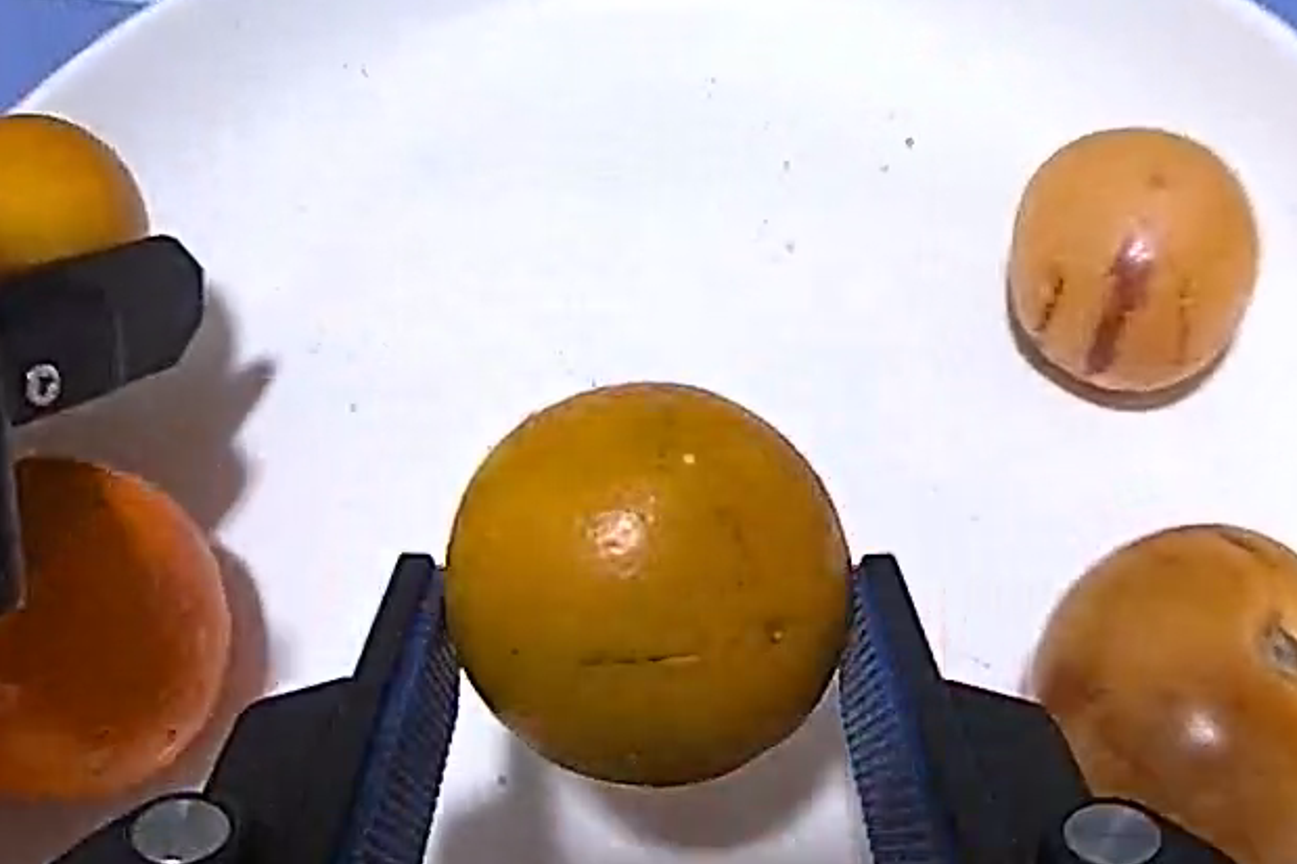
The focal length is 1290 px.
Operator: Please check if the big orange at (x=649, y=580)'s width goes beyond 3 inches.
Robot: no
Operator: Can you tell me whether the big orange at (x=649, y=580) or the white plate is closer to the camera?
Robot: the big orange
